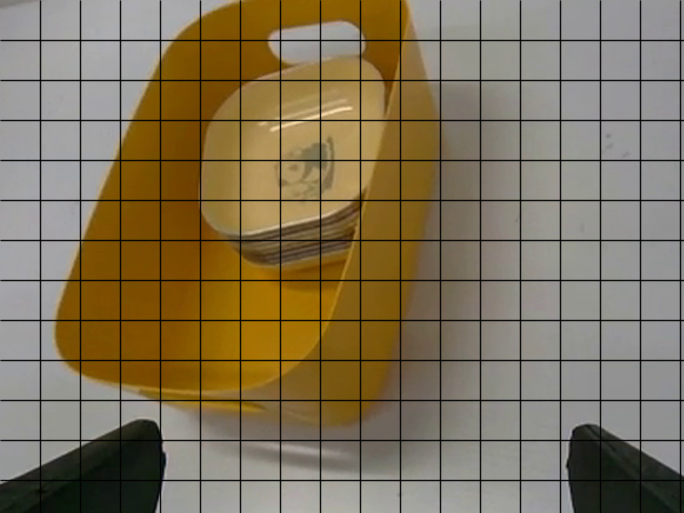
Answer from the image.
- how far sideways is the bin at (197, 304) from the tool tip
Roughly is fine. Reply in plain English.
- The horizontal offset in the image from the tool tip to the bin at (197, 304) is 149 mm left.
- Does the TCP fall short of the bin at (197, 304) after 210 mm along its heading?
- Yep.
